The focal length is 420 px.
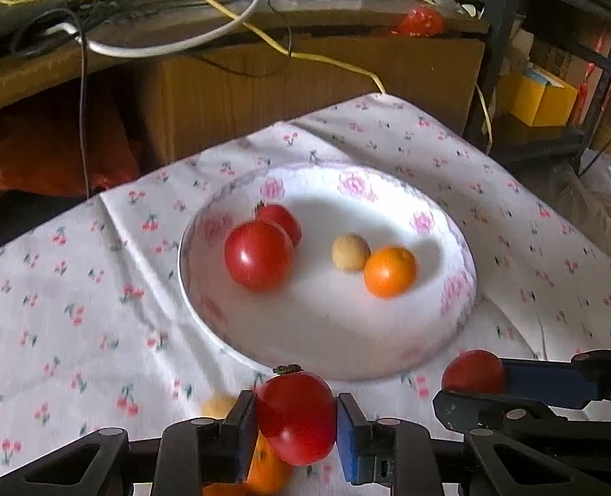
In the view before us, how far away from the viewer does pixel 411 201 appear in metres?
0.299

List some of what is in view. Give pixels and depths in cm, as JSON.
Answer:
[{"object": "white plate", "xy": [331, 342], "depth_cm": 23.9}, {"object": "big tomato", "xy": [258, 255], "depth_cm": 23.9}, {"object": "cloth-covered counter", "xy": [19, 331], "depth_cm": 23.3}, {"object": "red tomato", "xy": [298, 424], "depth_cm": 12.9}, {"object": "small orange", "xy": [390, 272], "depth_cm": 24.4}, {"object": "pale tan round fruit", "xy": [350, 253], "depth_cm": 26.4}]

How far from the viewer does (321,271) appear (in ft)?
0.905

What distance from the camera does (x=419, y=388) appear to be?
227mm

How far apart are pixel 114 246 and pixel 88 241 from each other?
0.080 ft

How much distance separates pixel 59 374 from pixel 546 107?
1046 millimetres

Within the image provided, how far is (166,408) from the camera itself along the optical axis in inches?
8.23

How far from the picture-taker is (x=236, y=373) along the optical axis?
0.228 metres

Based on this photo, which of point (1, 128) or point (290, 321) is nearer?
point (290, 321)

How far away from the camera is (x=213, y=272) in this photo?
254 mm

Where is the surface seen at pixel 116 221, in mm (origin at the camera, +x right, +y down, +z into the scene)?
(-146, -24, 308)

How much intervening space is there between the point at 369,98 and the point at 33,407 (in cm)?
43.1

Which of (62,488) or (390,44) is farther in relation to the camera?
(390,44)

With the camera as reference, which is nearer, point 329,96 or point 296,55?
point 296,55

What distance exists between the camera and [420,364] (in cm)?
20.1

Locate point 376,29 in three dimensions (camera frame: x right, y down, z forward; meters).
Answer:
(0.080, -0.253, 0.436)

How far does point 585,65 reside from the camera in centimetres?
87.7

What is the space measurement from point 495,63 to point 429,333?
52.0 centimetres
